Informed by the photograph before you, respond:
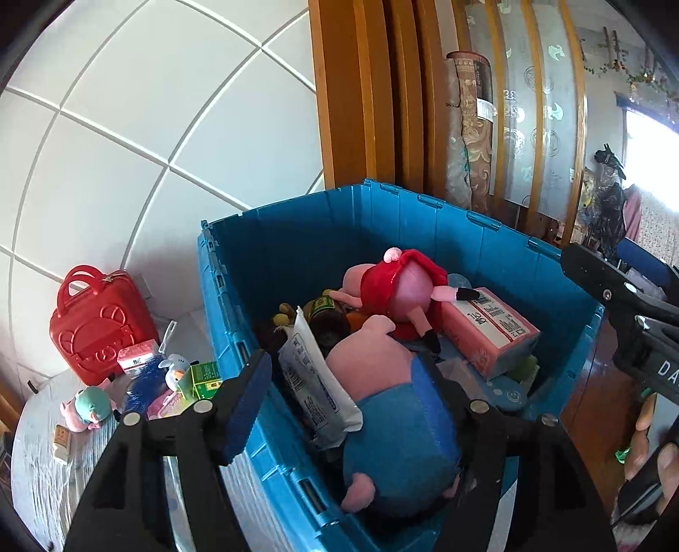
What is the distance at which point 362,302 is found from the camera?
0.325 m

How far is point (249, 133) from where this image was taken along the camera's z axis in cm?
59.2

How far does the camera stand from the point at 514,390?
229 mm

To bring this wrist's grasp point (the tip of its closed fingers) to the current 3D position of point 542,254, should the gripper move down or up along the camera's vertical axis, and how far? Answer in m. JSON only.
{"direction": "up", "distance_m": 0.076}

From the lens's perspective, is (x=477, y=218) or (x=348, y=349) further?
(x=477, y=218)

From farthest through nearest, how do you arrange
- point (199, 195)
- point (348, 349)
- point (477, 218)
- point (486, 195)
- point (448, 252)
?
point (486, 195) > point (199, 195) > point (448, 252) > point (477, 218) > point (348, 349)

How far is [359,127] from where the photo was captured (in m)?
0.531

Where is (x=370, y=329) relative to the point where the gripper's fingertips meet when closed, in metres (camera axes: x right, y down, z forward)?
(0.028, 0.003, 0.093)

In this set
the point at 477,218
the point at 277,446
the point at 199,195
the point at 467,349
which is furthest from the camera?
the point at 199,195

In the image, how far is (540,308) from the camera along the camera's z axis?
289mm

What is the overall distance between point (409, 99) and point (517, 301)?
0.511 m

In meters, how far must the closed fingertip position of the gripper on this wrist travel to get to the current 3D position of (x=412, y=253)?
0.191

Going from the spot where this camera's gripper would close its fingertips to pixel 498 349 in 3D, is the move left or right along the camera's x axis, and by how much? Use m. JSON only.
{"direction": "right", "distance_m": 0.161}

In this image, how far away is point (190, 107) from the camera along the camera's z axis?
1.524 feet

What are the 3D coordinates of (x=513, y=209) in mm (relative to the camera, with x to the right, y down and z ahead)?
(899, -392, 1080)

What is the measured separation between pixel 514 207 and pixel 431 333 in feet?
3.976

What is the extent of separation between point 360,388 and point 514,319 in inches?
7.82

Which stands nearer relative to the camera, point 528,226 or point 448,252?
point 448,252

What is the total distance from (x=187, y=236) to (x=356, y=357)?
24.65 inches

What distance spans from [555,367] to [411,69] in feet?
2.220

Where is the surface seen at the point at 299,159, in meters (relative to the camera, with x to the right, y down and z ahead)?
(-0.114, -0.375, 0.712)

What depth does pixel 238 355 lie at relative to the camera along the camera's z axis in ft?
0.581

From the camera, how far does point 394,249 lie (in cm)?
29.3

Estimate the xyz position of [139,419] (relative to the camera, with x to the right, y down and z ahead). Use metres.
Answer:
(-0.066, 0.044, 0.060)

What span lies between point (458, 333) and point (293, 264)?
40.9 centimetres

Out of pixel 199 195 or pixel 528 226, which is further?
pixel 528 226

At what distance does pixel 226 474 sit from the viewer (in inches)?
12.90
